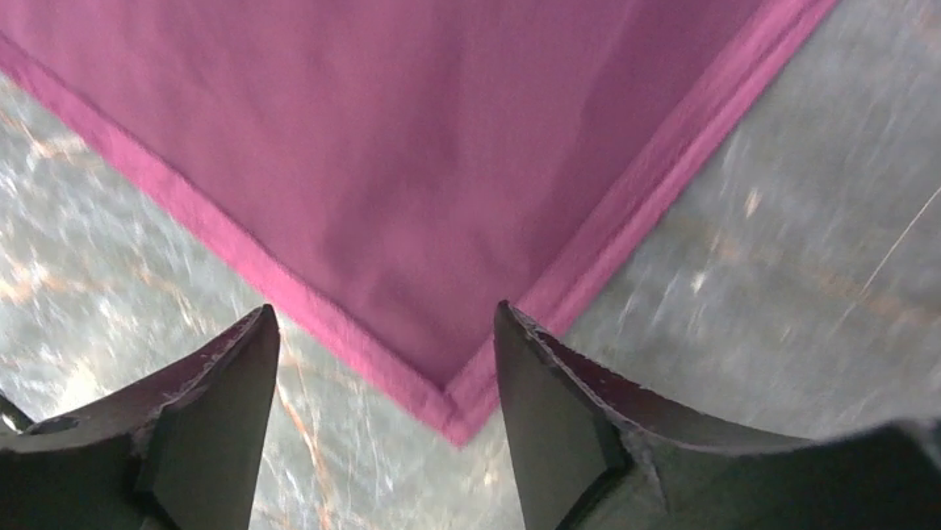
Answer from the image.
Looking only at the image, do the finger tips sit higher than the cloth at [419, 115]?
No.
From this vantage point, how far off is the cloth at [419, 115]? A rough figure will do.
17cm.
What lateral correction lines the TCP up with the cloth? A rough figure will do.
Right by 1cm.
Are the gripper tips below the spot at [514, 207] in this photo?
Yes.
